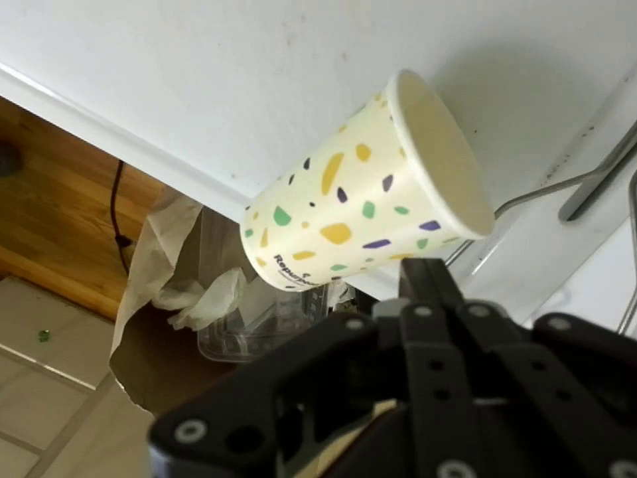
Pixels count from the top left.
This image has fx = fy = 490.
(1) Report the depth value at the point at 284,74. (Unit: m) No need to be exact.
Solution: Depth: 0.27 m.
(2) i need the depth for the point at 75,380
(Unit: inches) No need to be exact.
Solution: It's about 60 in away.
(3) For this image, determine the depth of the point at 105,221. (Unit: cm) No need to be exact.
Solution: Looks like 160 cm.
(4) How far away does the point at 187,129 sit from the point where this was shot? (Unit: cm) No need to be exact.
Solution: Roughly 29 cm.
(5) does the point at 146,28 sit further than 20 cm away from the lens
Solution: Yes.
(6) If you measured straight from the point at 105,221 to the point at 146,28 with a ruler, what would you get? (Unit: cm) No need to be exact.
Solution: Looks like 146 cm.
